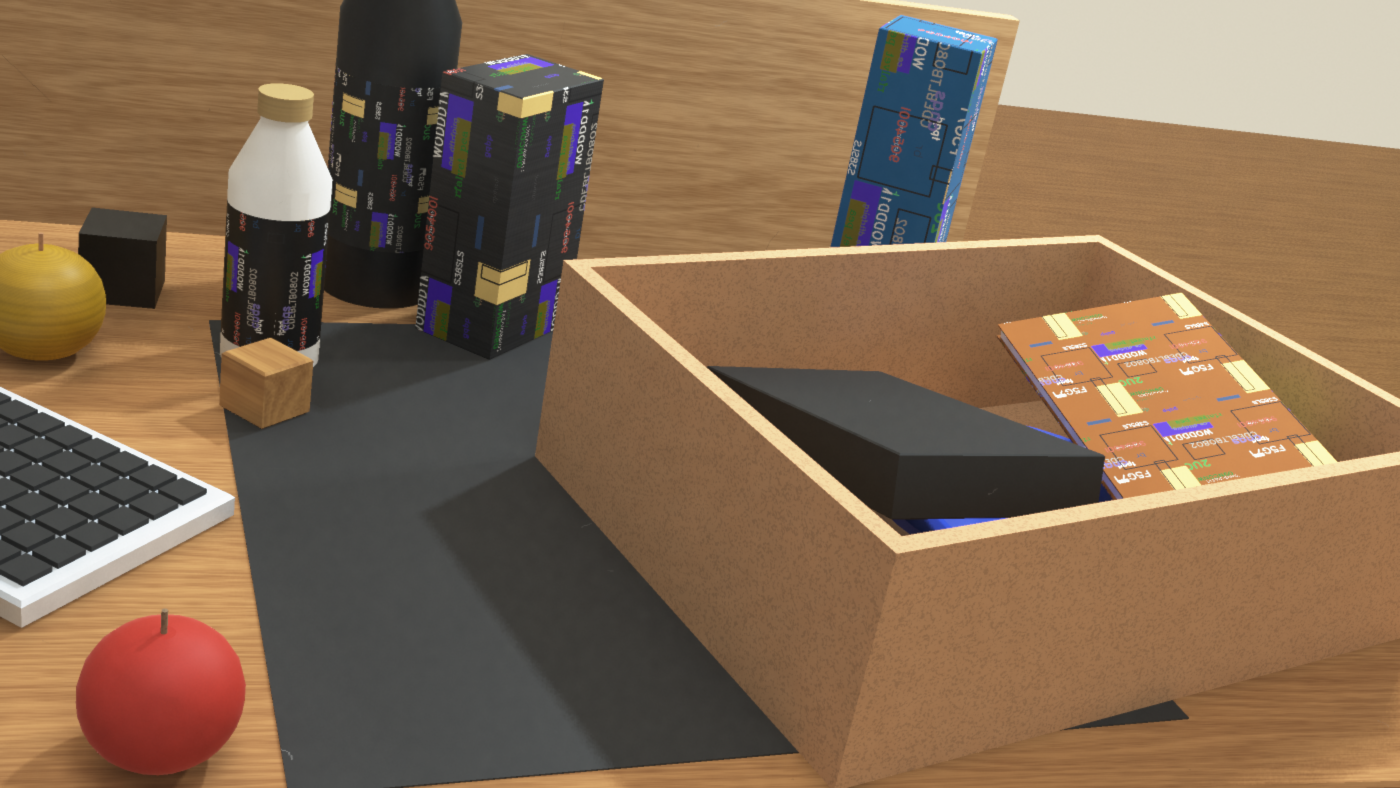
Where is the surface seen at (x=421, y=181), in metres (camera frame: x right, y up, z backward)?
(-0.179, 0.136, -1.020)

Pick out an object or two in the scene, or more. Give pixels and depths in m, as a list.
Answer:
- box (913, 134): 1.120 m

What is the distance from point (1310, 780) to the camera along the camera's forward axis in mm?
749

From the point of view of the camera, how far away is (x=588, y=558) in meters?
0.813

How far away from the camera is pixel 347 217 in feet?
3.359

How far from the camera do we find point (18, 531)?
719 mm

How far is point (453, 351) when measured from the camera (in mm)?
1006

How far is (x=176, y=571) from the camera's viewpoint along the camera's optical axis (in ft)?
2.434

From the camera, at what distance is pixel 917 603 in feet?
2.132

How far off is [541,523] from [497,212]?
22.3cm

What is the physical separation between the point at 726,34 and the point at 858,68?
127 millimetres

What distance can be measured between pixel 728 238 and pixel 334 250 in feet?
1.613

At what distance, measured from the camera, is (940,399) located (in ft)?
2.755

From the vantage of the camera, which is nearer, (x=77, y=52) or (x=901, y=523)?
(x=901, y=523)

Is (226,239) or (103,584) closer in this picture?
(103,584)

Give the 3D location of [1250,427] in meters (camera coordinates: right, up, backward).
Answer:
(0.294, -0.018, -0.849)

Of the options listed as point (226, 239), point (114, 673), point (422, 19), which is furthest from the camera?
point (422, 19)

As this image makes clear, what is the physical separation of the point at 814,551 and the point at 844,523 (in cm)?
2.6
